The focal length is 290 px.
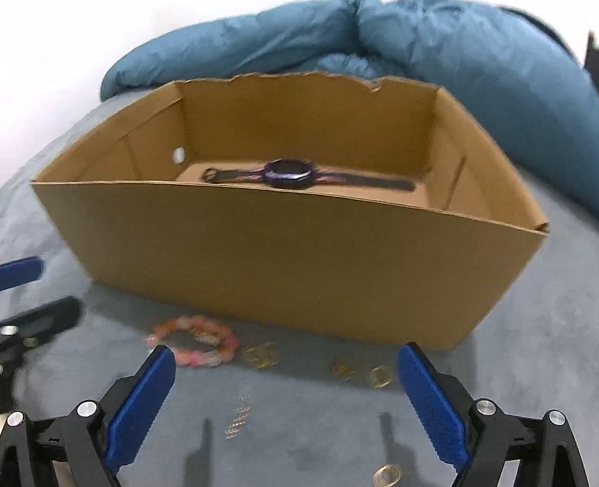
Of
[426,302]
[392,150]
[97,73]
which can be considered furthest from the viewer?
[97,73]

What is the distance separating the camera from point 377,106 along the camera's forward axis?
0.862 feet

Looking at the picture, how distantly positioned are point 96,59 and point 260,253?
1.943 meters

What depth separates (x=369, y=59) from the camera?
1.752 feet

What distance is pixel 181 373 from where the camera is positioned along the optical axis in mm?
154

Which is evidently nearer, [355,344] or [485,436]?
[485,436]

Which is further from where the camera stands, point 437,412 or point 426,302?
point 426,302

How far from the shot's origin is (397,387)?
0.147 metres

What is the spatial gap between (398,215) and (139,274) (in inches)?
6.34

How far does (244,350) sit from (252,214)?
9.8 centimetres

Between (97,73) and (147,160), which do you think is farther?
(97,73)

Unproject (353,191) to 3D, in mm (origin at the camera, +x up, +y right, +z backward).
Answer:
(53, 54, -286)

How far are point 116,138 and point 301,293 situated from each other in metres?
0.219

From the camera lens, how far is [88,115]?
2.090 ft

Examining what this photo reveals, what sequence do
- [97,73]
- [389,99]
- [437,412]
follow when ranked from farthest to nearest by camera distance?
[97,73] > [389,99] > [437,412]

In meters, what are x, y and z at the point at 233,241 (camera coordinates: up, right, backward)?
(0.001, -0.029, -0.122)

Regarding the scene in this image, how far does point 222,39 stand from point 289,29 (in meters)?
0.161

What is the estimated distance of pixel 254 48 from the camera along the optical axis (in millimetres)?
544

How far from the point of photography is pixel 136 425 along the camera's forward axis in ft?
0.211

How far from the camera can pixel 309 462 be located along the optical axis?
118 mm

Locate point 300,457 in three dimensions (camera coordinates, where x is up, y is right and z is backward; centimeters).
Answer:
(-11.1, 0.2, -12.0)

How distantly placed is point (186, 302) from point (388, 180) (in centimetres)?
23.5

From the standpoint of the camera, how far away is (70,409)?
12.3 cm
